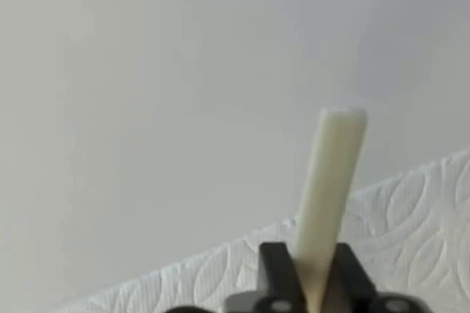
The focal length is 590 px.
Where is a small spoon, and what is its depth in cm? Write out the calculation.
Location: (331, 180)
Edges: (300, 206), (342, 217)
Span in the image = √((342 - 300)² + (217 - 206)²) = 43 px
Actual span ≈ 1.1 cm
Depth = focal length · actual span / span in the image = 590 · 1.1 / 43 = 15.1 cm
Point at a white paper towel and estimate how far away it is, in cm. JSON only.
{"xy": [447, 244], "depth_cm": 22.5}
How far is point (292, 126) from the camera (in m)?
0.212
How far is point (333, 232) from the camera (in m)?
0.152
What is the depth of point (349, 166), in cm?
14.4
